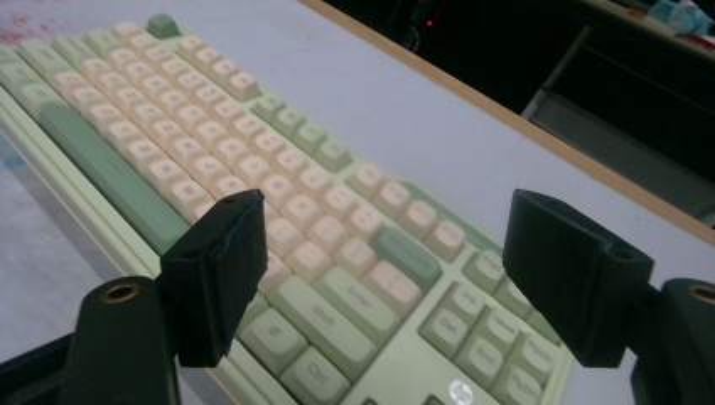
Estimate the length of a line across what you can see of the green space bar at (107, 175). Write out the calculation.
Actual size ≈ 1.7 cm
Endpoints: (97, 186), (123, 160)
Size in the image = √((123 - 97)² + (186 - 160)²) = 37 px
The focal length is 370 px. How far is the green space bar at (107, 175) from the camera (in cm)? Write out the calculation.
Depth = focal length × actual size / size in the image = 370 × 1.7 / 37 = 17.0 cm
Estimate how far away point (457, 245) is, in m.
0.196
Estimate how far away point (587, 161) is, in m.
0.442
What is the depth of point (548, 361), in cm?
16.3
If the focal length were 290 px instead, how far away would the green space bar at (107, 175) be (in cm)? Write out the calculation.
Depth = focal length × actual size / size in the image = 290 × 1.7 / 37 = 13.3 cm
